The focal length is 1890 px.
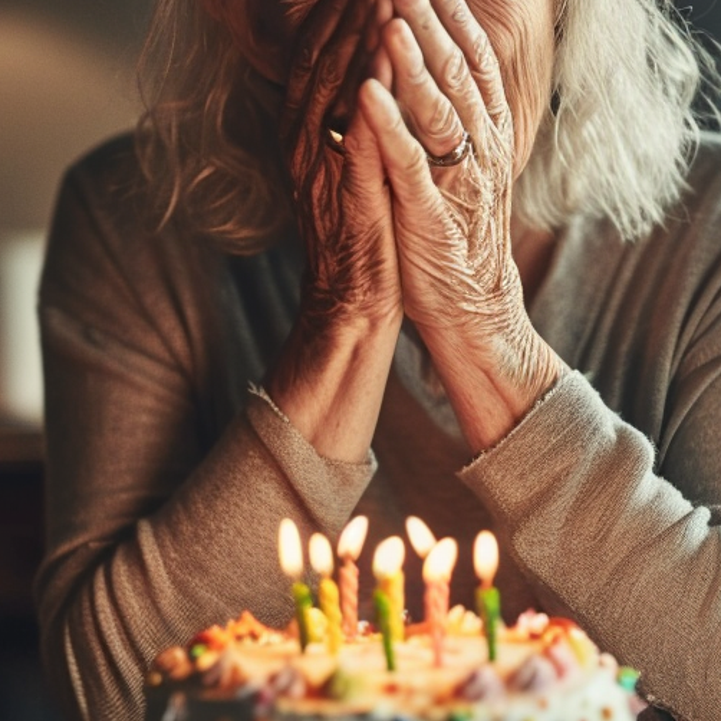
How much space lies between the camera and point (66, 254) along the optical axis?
1505mm

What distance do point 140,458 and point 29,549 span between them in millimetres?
1238

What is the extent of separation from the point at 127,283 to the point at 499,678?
2.19ft

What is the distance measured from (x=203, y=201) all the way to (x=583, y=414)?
43 cm

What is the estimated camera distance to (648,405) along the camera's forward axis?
1398mm

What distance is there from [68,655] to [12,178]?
1.94 meters

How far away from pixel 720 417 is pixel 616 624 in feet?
0.68

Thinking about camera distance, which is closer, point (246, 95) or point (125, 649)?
point (125, 649)

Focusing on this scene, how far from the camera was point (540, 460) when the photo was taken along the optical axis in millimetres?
1189

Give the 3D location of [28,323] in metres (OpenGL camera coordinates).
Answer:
(-0.48, 0.05, -2.72)

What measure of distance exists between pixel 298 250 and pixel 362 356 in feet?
0.85

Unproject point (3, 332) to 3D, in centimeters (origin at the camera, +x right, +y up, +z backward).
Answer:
(-51, 4, -271)

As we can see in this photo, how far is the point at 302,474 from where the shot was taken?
1.24 metres

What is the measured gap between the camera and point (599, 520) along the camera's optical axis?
1.18 metres

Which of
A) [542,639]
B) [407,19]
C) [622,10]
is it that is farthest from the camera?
[622,10]

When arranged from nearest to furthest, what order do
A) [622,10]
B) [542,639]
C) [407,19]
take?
[542,639], [407,19], [622,10]

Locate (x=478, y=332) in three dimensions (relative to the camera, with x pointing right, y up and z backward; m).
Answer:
(0.08, 0.02, -1.24)

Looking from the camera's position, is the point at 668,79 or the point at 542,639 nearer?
the point at 542,639

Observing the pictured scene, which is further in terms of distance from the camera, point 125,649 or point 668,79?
point 668,79

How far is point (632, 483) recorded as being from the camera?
1.18 m

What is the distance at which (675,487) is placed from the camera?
1272 millimetres

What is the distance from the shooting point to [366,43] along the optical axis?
1.24m

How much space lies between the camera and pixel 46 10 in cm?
308
